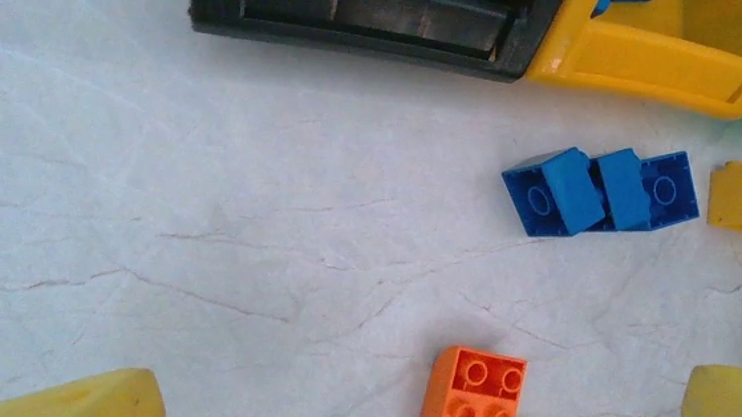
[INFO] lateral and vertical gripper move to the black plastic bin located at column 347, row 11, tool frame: left 24 mm, then up 52 mm
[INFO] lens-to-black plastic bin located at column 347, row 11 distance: 172 mm
